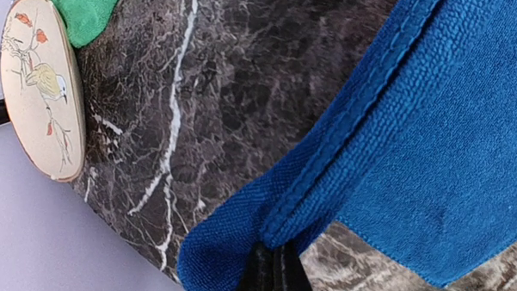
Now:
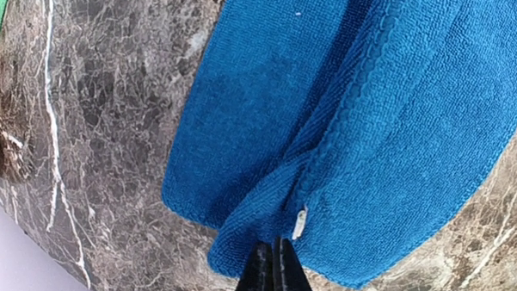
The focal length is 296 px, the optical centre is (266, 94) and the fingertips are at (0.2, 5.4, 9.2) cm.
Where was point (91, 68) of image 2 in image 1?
[243, 78]
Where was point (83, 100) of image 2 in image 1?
[226, 105]
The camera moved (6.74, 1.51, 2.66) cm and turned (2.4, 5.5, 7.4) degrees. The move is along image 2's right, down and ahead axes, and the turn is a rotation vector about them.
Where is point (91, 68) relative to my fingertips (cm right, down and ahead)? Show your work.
In image 1: (243, 78)
Lens distortion: too large to triangulate
Depth ≈ 14.6 cm
Right of the camera ≈ -9.8 cm
Down from the camera ≈ -1.5 cm
Offset = (right, down, depth) - fingertips = (-9.8, -1.5, 14.6) - (0.2, 5.4, 9.2) = (-10.0, -6.9, 5.4) cm
Between the fingers? no
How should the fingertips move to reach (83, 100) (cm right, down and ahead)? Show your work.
In image 1: (226, 105)
Lens distortion: too large to triangulate
Depth ≈ 15.2 cm
Right of the camera ≈ -10.8 cm
Down from the camera ≈ 0.3 cm
Offset = (right, down, depth) - fingertips = (-10.8, 0.3, 15.2) - (0.2, 5.4, 9.2) = (-11.0, -5.1, 6.0) cm
Between the fingers? no
